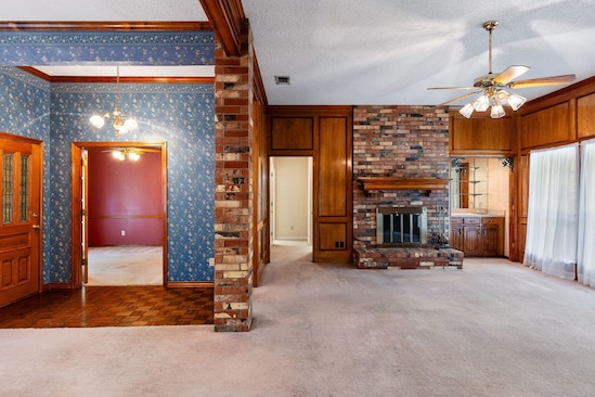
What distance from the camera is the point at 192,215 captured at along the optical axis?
4549 mm

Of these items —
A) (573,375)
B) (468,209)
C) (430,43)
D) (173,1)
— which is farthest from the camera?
(468,209)

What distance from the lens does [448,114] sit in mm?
5942

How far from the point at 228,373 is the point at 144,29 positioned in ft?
9.87

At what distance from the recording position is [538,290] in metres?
4.19

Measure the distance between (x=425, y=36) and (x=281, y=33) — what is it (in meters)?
1.43

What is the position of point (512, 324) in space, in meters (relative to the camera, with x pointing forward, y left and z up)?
(3.09, -2.04, -1.19)

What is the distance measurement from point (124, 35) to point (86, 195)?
8.54 feet

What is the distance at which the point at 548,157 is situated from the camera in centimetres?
518

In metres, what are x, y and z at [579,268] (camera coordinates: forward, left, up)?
(4.60, -4.02, -0.99)

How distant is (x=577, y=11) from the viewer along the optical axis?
8.89 feet

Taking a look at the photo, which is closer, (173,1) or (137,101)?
(173,1)

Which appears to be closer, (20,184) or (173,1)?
(173,1)

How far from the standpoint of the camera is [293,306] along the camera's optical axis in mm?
3666

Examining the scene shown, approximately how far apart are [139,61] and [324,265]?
4125 mm

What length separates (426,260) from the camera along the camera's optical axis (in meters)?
5.41

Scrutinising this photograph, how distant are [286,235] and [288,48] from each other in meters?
6.24

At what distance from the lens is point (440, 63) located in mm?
3897

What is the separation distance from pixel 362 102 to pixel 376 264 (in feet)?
9.21

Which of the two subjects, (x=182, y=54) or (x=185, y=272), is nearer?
(x=182, y=54)

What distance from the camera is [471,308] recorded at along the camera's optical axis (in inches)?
139

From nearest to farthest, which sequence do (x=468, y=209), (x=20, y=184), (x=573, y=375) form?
(x=573, y=375) → (x=20, y=184) → (x=468, y=209)

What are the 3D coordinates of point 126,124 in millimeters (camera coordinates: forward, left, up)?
(4208, 2129, 930)
